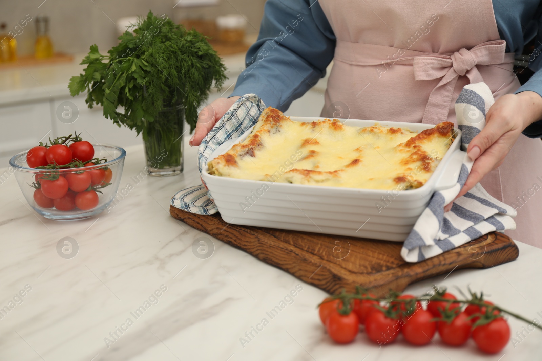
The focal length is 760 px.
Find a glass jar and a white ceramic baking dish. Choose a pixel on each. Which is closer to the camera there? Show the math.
Glass jar: pixel (165, 142), depth ~ 126.8 cm
White ceramic baking dish: pixel (332, 199), depth ~ 97.5 cm
Depths: 97.5 < 126.8
Closer: white ceramic baking dish
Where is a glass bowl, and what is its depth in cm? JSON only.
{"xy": [74, 213], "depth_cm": 111.5}
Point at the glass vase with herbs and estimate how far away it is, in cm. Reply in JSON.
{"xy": [153, 84], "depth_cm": 119.2}
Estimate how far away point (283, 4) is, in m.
1.40
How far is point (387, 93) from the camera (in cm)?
128.1
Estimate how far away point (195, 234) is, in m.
1.09
